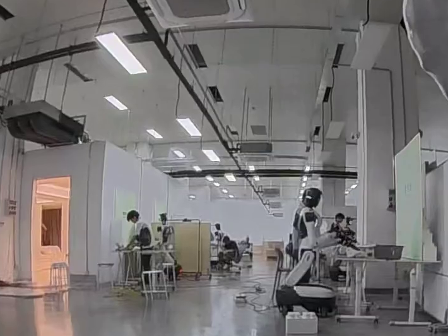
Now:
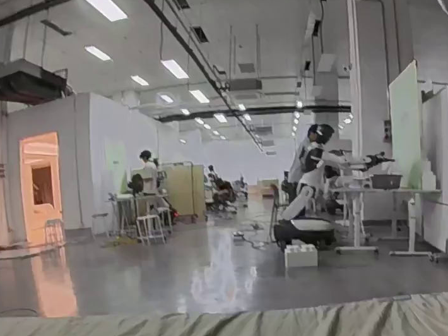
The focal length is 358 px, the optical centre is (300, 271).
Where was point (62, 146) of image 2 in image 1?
[74, 191]
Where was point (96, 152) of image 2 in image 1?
[107, 201]
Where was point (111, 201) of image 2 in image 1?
[117, 252]
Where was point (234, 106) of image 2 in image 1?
[244, 167]
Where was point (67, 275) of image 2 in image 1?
[68, 320]
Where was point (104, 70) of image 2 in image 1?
[120, 120]
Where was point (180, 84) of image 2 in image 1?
[193, 141]
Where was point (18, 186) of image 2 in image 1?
[28, 224]
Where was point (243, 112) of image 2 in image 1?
[253, 173]
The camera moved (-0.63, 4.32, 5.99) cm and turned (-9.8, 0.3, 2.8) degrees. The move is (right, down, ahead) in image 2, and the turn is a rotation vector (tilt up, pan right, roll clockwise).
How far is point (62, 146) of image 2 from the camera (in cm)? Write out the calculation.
Match in image 1: (74, 191)
Lens distortion: too large to triangulate
Depth: about 586.0 cm
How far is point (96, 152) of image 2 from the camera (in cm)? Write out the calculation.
Match in image 1: (107, 201)
Lens distortion: too large to triangulate
Depth: about 610.2 cm
